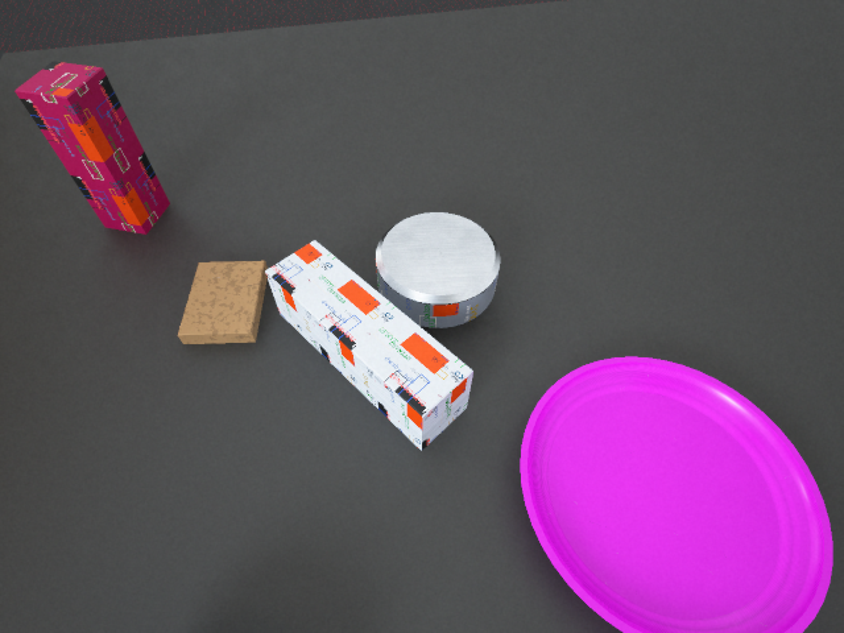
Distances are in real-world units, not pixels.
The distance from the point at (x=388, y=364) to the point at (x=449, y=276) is 8.3cm.
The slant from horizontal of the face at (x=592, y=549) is 0°.
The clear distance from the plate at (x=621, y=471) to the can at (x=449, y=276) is 7.1cm.
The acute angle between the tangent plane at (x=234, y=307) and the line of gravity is 90°.
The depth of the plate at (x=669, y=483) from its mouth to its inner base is 1.3cm.
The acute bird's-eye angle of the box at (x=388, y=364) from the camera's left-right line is 45°.
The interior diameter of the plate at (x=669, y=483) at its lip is 15.0cm.
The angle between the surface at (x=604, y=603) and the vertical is 46°.
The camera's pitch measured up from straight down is 37°.
